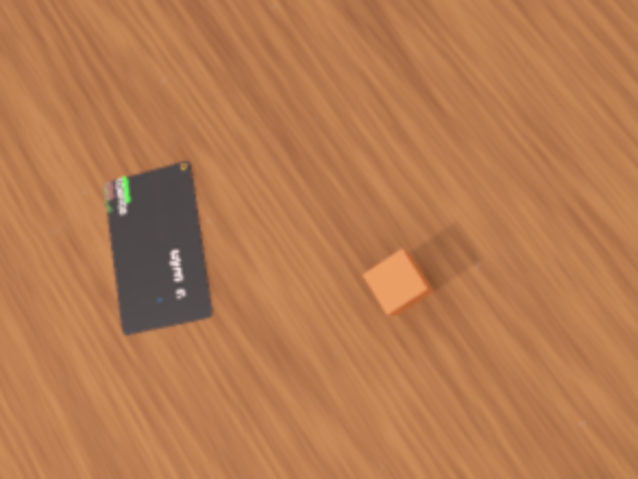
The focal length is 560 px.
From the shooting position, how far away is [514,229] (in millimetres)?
255

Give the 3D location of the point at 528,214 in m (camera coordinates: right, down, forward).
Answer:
(0.098, -0.012, 0.254)

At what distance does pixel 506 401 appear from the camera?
245 millimetres

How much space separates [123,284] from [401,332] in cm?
15.6

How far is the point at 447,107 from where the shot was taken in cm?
27.5

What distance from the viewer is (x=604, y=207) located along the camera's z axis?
0.242m

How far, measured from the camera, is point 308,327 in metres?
0.283

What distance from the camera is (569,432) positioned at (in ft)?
0.765

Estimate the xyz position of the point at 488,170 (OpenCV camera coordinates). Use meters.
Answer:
(0.082, -0.033, 0.263)

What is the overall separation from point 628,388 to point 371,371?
11.7 cm

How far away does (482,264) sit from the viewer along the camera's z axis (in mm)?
258

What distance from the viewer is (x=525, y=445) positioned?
239 millimetres
